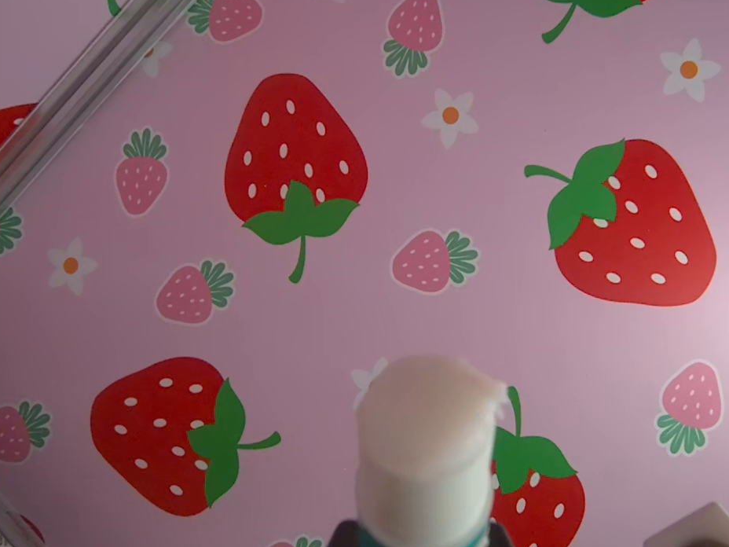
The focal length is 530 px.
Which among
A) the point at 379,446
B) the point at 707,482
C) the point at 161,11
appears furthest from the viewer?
the point at 161,11

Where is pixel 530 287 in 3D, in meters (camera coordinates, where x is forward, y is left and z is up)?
(0.561, -0.184, -0.014)

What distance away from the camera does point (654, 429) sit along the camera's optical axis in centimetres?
53.8

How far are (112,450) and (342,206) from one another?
1.216 ft

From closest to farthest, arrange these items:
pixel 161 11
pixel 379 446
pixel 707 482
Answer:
1. pixel 379 446
2. pixel 707 482
3. pixel 161 11

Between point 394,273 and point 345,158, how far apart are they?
135 mm

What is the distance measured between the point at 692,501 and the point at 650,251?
25.2cm

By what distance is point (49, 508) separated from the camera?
2.226 ft

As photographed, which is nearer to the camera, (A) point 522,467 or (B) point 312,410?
(A) point 522,467

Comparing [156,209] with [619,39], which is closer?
[619,39]

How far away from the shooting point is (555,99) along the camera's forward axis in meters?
0.55

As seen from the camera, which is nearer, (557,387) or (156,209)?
(557,387)

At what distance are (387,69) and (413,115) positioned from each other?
0.193 feet

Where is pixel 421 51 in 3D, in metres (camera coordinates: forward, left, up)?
(0.583, -0.067, 0.236)

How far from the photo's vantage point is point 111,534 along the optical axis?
2.176 ft

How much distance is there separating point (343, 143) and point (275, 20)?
0.16 metres

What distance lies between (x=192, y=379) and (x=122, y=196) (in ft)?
0.71

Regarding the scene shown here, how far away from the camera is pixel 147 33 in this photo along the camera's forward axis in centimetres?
63.7

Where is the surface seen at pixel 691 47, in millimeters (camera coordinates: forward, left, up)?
(517, -356, 229)

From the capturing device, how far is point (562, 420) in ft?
1.82

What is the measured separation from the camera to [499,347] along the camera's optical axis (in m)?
0.57

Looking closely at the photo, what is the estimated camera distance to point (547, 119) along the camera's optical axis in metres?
0.55

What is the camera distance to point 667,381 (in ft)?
1.75
